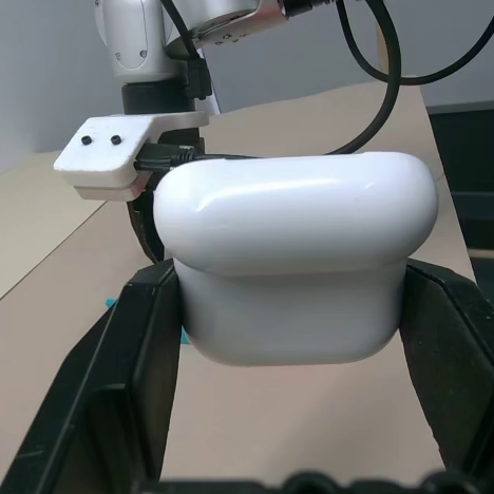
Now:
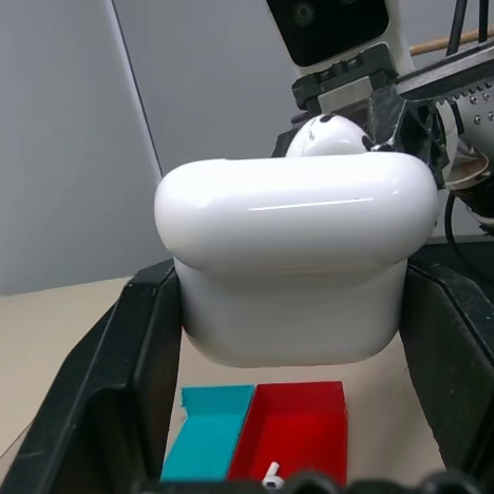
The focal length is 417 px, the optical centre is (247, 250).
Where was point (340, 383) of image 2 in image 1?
hidden
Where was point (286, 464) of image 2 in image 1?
hidden
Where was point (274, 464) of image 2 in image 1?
hidden
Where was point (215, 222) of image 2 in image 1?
moved
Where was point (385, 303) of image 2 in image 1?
on the gripper
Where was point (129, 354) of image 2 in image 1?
on the gripper
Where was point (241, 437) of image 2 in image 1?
hidden
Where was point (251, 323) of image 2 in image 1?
moved
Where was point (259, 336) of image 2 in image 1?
moved
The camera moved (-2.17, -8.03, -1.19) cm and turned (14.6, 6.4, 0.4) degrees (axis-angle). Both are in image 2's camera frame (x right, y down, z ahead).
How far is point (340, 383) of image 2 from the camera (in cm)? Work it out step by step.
Same point in image 1: hidden, so can't triangulate
Estimated depth ~ 32.6 cm
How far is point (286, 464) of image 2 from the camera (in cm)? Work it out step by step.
Same point in image 1: hidden, so can't triangulate
Estimated depth ~ 29.6 cm
